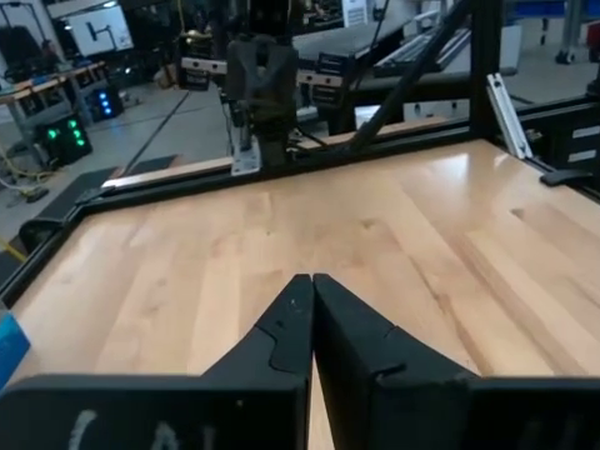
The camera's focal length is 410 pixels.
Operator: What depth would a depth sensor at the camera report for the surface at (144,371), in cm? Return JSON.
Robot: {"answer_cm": 36}
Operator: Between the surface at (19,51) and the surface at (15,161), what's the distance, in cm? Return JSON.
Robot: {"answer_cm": 154}
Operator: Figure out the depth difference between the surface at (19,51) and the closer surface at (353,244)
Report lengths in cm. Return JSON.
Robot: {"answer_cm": 413}
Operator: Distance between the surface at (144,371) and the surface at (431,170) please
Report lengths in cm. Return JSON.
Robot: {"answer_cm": 50}
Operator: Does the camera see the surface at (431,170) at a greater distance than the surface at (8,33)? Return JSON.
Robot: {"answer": false}
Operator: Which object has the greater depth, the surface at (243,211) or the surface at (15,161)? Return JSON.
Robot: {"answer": "surface at (15,161)"}
